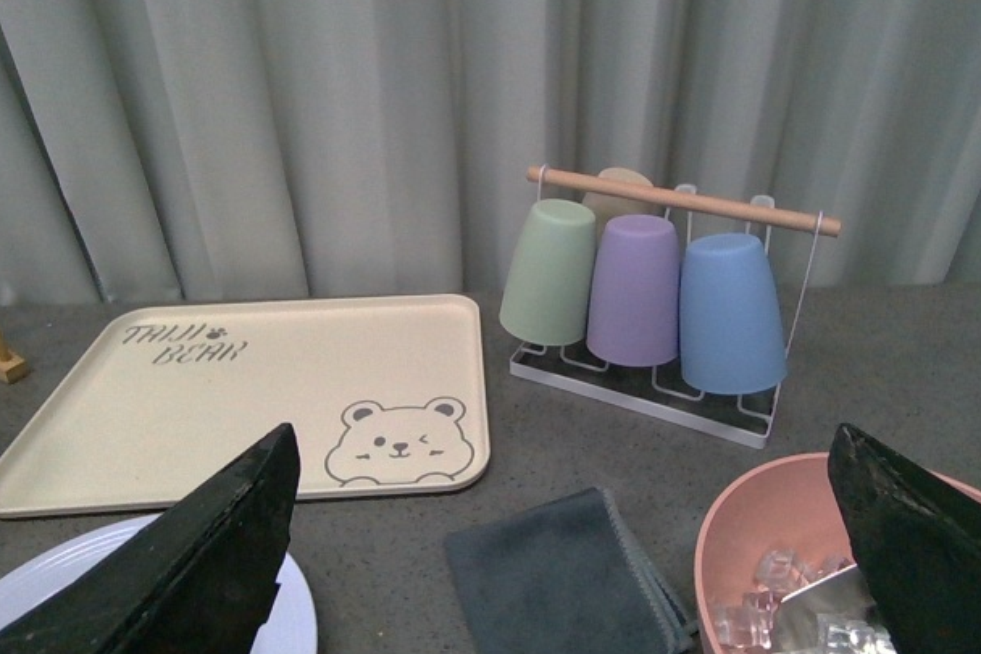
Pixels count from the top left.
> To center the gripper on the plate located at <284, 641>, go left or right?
left
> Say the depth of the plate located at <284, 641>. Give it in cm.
36.1 cm
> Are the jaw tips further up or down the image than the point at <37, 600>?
up
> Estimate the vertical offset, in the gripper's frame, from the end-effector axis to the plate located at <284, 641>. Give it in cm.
down: 28.1 cm
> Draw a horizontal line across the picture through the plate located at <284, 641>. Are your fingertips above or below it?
above
